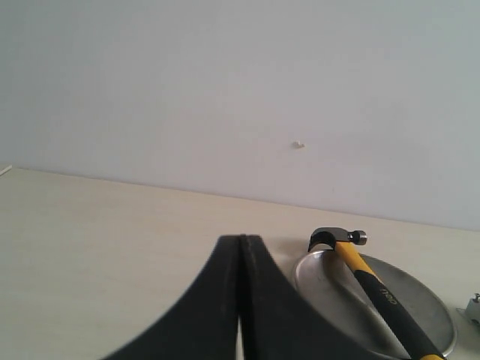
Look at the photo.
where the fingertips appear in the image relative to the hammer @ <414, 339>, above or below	Above
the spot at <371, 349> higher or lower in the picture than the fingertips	Lower
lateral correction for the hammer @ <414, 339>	Right
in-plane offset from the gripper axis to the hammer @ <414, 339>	Right by 18 cm and down by 23 cm
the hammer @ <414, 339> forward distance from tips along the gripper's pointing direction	19 cm
